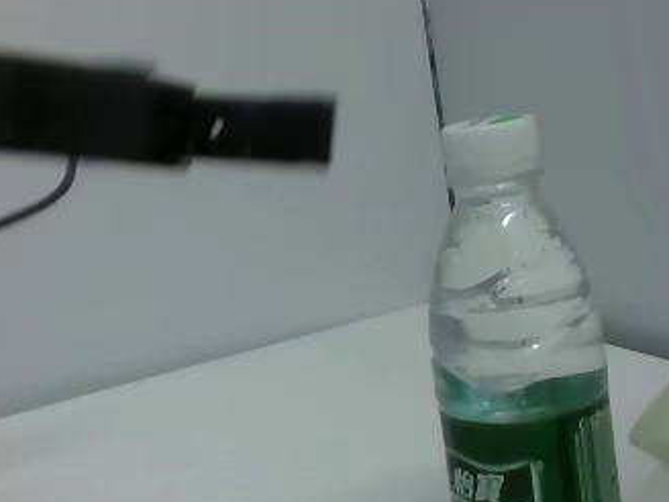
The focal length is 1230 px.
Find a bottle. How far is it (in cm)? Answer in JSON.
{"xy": [531, 382], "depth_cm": 40.4}
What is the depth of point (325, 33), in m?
0.87
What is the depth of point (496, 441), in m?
0.41
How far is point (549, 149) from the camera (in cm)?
79.4
